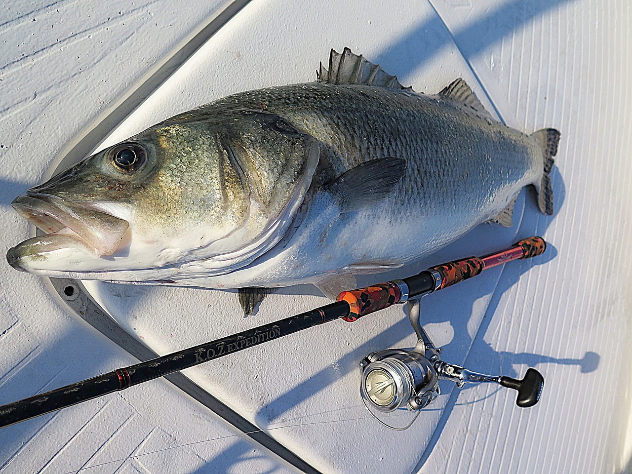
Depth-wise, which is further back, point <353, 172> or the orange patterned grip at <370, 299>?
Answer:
The more distant is the orange patterned grip at <370, 299>.
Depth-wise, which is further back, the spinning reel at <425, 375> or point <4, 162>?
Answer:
The more distant is the spinning reel at <425, 375>.
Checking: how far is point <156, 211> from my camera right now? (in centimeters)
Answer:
Its depth is about 38 centimeters.
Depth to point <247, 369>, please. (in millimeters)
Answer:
Close to 521 millimeters.
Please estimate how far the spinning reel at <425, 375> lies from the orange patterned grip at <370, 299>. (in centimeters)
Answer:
11 centimeters or so.
